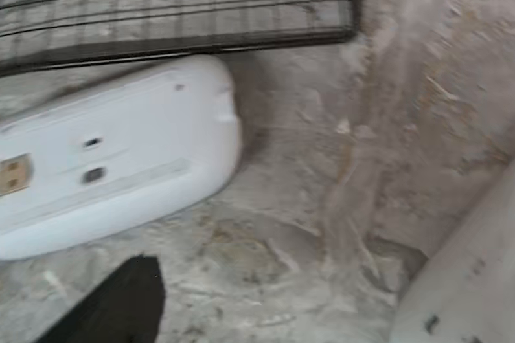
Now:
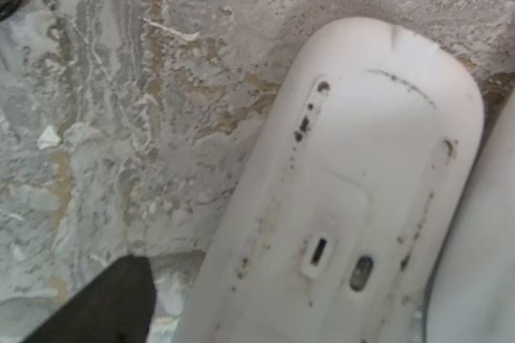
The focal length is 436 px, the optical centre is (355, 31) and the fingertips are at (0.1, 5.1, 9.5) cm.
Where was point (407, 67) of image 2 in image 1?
out of view
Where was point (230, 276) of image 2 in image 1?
[467, 269]
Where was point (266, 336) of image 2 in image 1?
[484, 325]
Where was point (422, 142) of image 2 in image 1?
out of view
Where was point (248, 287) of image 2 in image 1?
[479, 282]
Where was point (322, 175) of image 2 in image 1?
out of view
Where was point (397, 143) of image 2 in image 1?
out of view
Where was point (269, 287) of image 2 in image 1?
[494, 289]
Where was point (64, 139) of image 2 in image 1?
[352, 132]
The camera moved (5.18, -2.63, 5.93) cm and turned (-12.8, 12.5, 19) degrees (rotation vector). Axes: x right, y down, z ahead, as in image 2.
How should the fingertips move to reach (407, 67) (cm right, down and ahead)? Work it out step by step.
Match in image 1: out of view, so can't triangulate
Estimated depth ≈ 11.6 cm
Right of the camera = (x - centre x) * depth / focal length = (407 - 355) * 11.6 / 436 = 1.4 cm
Down from the camera = (y - centre y) * depth / focal length = (67 - 31) * 11.6 / 436 = 1.0 cm
From the fingertips = (right, down, depth) - fingertips = (1.4, 1.0, 11.6) - (0.1, 5.1, 9.5) = (1.3, -4.1, 2.1) cm
Between the fingers? no
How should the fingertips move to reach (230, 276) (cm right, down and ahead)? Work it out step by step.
Match in image 1: (467, 269)
Lens distortion: small
Without the rotation = (467, 269) rotated by (12.8, -12.5, -19) degrees = (413, 121)
Disparity in x = 413 - 230 = 183 px
Pixels from centre = 413 - 355 = 58 px
Depth = (focal length * move right - pixels from centre * move ahead) / disparity = (436 * 5.18 - 58 * 5.93) / 183 = (2258.48 - 343.94) / 183 = 1914.54 / 183 = 10.5 cm
Right of the camera ≈ -3.0 cm
Down from the camera ≈ 5.5 cm
From the fingertips = (right, down, depth) - fingertips = (-3.0, 5.5, 10.5) - (0.1, 5.1, 9.5) = (-3.1, 0.4, 1.0) cm
Between the fingers? maybe
